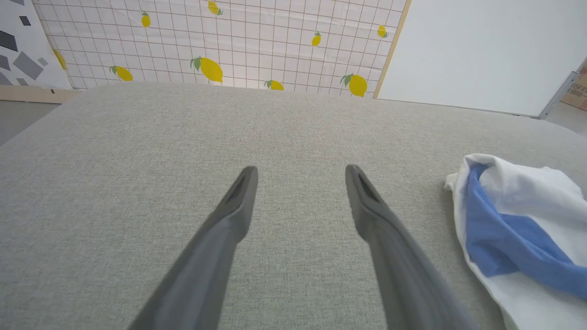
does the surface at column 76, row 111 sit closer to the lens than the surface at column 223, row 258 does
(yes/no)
no
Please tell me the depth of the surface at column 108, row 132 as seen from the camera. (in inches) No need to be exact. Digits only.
11
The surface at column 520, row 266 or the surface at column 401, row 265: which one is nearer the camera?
surface at column 401, row 265
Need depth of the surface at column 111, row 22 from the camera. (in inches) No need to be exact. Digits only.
30
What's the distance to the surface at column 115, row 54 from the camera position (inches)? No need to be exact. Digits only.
33
